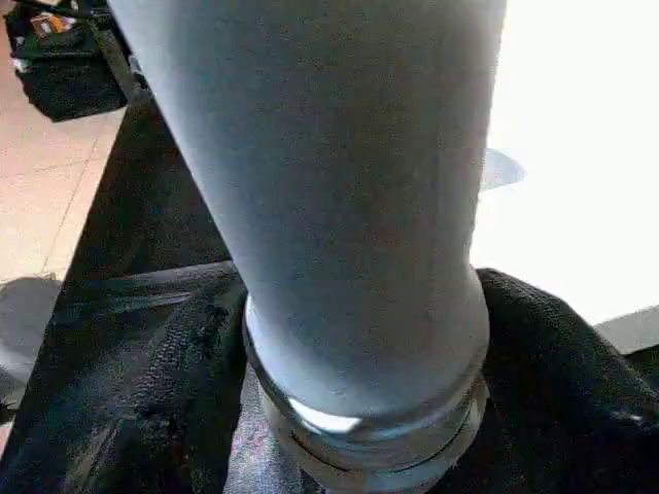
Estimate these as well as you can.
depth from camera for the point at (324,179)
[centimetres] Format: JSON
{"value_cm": 4.8}
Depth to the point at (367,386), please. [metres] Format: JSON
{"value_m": 0.074}
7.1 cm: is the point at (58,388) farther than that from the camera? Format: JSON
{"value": true}
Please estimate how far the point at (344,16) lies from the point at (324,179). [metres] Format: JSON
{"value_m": 0.017}
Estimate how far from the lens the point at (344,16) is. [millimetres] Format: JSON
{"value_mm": 38}
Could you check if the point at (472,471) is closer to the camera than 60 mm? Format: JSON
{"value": false}
